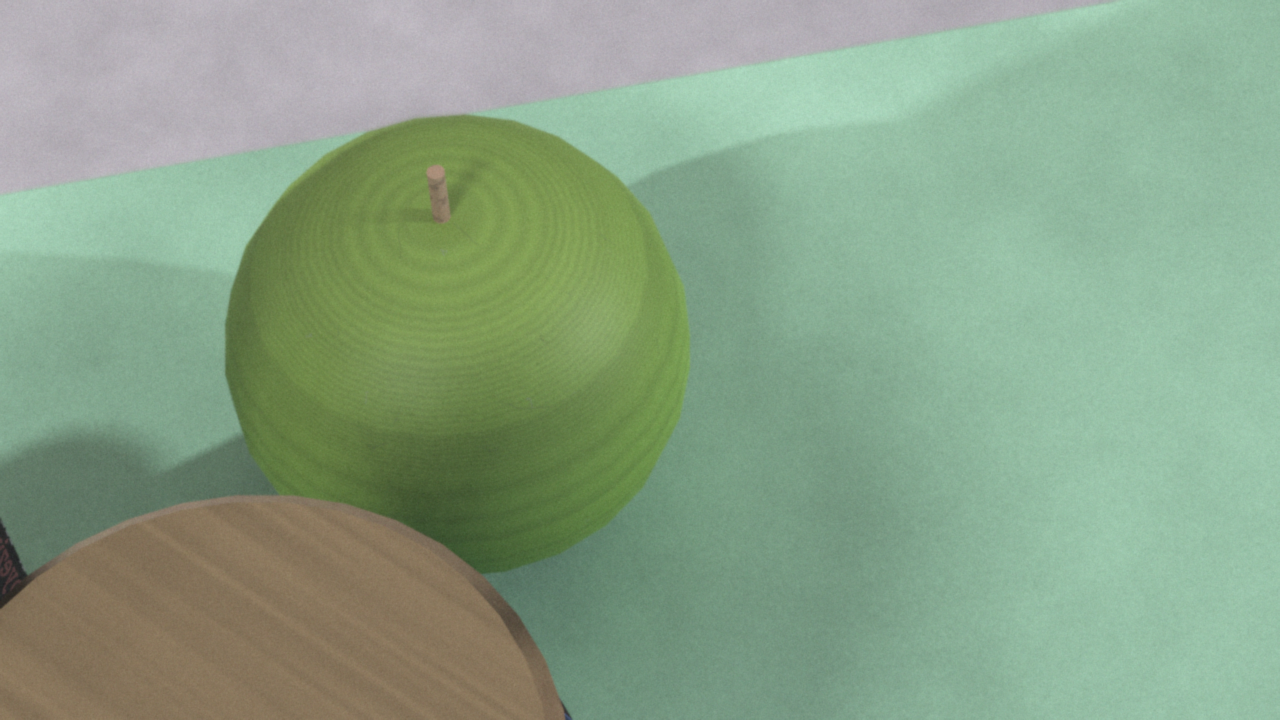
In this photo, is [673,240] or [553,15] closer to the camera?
[673,240]

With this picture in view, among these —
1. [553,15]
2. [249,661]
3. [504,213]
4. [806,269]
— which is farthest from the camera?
[553,15]

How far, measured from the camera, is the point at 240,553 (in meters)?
0.24

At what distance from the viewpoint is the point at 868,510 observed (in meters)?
0.39

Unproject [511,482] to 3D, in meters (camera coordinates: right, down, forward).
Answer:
(-0.018, 0.017, 0.342)

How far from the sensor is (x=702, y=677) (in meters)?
0.37

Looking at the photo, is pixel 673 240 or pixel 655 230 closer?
pixel 655 230

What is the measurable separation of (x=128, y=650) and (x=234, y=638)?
10 mm

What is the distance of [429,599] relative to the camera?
0.776ft

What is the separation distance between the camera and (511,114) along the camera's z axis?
0.44 m

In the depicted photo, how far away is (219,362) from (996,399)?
13.0 centimetres

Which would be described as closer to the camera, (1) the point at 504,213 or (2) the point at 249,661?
(2) the point at 249,661

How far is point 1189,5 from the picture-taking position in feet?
1.47

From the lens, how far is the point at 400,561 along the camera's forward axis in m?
0.24

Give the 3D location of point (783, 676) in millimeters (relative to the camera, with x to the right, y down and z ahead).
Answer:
(22, 49, 374)

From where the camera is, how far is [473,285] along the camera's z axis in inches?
13.29

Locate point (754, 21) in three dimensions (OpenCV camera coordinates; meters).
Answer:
(0.076, -0.224, 1.605)

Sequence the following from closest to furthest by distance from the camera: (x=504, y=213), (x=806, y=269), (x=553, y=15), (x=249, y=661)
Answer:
(x=249, y=661) < (x=504, y=213) < (x=806, y=269) < (x=553, y=15)

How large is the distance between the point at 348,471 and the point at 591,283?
43 millimetres

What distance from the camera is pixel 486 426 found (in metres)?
0.34

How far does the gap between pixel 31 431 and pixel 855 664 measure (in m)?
0.14

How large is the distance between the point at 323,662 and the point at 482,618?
0.052 feet

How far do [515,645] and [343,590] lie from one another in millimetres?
18
